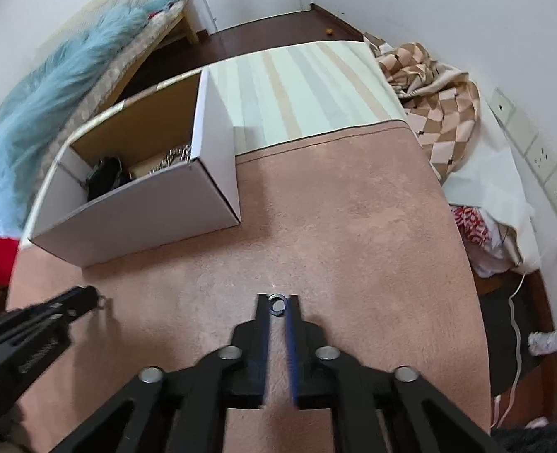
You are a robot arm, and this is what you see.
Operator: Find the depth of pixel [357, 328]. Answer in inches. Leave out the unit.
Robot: 5.2
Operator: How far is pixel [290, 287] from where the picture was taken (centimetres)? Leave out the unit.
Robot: 15.2
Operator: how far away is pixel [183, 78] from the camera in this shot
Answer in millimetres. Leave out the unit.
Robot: 182
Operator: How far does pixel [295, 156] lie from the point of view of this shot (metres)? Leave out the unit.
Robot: 0.202
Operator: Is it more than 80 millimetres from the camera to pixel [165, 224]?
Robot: Yes
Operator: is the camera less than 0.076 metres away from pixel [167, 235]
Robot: No
